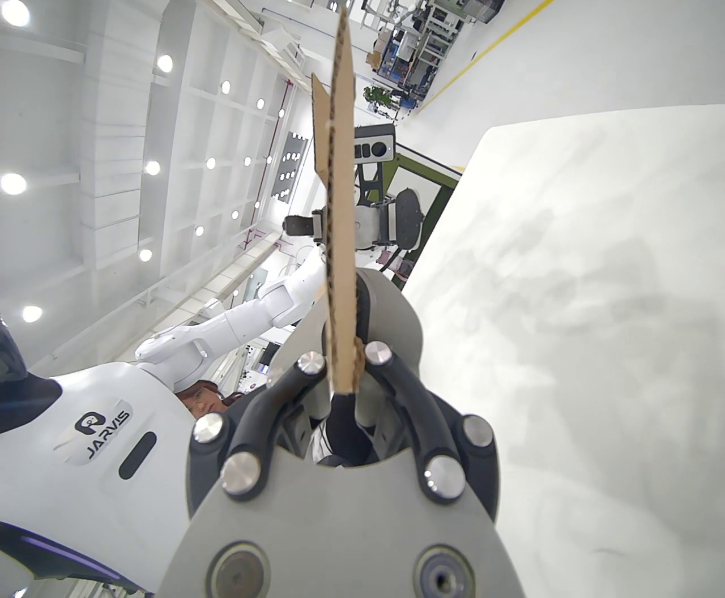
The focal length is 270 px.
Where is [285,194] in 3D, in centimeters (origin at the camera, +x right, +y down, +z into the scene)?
(-189.7, -239.1, 717.7)

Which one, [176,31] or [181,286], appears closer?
[176,31]

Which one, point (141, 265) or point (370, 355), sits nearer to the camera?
point (370, 355)

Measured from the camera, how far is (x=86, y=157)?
3325 millimetres

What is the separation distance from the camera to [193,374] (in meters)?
0.583

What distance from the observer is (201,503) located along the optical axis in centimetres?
5.4

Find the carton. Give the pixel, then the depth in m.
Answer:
(340,226), 0.082 m

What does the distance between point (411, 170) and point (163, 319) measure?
6449 mm

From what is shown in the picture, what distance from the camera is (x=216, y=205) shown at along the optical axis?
6.130 m

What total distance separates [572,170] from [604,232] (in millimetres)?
110

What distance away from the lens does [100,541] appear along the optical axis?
0.285m

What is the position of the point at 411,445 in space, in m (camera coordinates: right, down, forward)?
(0.014, 0.040, 0.064)

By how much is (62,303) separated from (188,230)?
255.0 cm

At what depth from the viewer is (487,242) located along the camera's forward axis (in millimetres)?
436

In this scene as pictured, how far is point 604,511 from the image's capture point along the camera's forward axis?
0.537 ft

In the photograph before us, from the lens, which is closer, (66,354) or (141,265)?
(66,354)

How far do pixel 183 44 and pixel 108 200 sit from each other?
2.602 meters

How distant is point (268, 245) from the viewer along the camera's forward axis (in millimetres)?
7140
